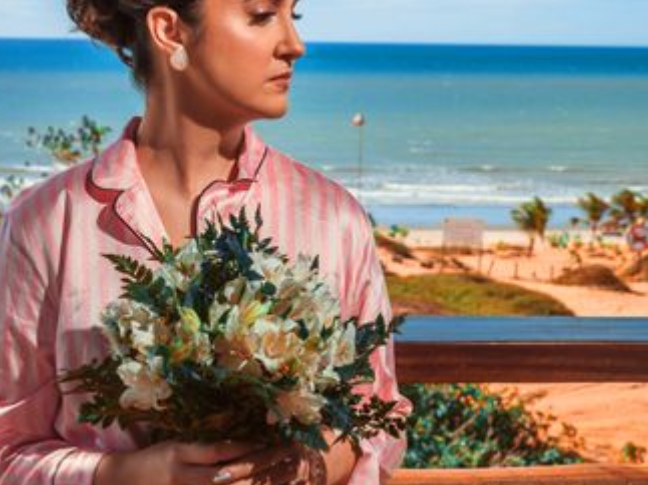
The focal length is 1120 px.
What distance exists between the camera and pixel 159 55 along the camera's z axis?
117 cm

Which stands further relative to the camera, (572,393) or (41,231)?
(572,393)

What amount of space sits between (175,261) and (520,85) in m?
61.7

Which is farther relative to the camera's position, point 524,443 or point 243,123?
point 524,443

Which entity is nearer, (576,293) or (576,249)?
(576,293)

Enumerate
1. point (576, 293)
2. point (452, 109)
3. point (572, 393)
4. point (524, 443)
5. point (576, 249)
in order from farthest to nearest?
point (452, 109)
point (576, 249)
point (576, 293)
point (572, 393)
point (524, 443)

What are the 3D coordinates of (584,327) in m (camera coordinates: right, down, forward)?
(0.36, 0.12, 1.53)

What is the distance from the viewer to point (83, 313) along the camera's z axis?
3.67 ft

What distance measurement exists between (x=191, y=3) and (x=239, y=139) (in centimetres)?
16

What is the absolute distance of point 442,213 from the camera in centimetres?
2675

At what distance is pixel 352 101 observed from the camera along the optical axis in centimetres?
5059

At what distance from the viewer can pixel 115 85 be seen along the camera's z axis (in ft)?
178

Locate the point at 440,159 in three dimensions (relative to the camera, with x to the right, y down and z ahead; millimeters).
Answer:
(3883, -2775, 37397)

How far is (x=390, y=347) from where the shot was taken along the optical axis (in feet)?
4.02

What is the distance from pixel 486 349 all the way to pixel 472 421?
12.2 ft

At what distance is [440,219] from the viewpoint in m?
25.8

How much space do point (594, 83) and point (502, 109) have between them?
1348 centimetres

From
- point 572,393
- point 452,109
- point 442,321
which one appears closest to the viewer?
point 442,321

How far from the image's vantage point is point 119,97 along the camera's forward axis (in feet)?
157

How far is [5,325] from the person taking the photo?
112 centimetres

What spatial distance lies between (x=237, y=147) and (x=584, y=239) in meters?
21.3

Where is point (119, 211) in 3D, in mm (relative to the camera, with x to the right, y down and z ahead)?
(-208, -32, 1149)

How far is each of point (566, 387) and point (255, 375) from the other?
31.4 feet
